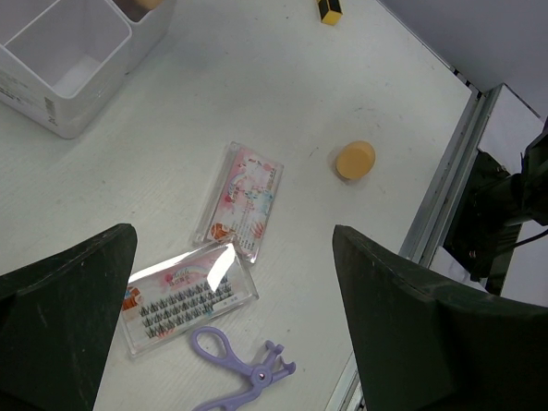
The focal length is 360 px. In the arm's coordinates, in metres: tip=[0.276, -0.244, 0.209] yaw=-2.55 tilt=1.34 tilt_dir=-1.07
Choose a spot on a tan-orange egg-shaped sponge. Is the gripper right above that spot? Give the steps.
Tan-orange egg-shaped sponge: pixel (356, 161)
Spot straight below the gripper: (158, 298)
Error right in the image ≈ 0.204 m
Error up in the image ≈ 0.163 m
Image right, in the arm's axes = (cos(yaw), sin(yaw)) = (cos(-2.55), sin(-2.55)) = (-0.830, -0.558)
Image up, in the arm's axes = (-sin(yaw), cos(yaw)) = (0.558, -0.830)
Move = error right × image right + error up × image up = 0.204 × (-0.830, -0.558) + 0.163 × (0.558, -0.830) = (-0.078, -0.249) m
New position = tip + move = (0.276, -0.244) + (-0.078, -0.249) = (0.198, -0.493) m
Length of the move = √((-0.078)² + (-0.249)²) = 0.261 m
Lined up (within 0.02 m)? 0.261 ≥ 0.02, so no
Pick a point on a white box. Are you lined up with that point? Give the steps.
White box: pixel (47, 43)
Spot straight below the gripper: (158, 298)
Error right in the image ≈ -0.119 m
Error up in the image ≈ 0.182 m
Image right, in the arm's axes = (cos(yaw), sin(yaw)) = (cos(-2.55), sin(-2.55)) = (-0.830, -0.558)
Image up, in the arm's axes = (-sin(yaw), cos(yaw)) = (0.558, -0.830)
Move = error right × image right + error up × image up = -0.119 × (-0.830, -0.558) + 0.182 × (0.558, -0.830) = (0.200, -0.085) m
New position = tip + move = (0.276, -0.244) + (0.200, -0.085) = (0.476, -0.329) m
Length of the move = √(0.200² + (-0.085)²) = 0.217 m
Lined up (within 0.02 m)? 0.217 ≥ 0.02, so no
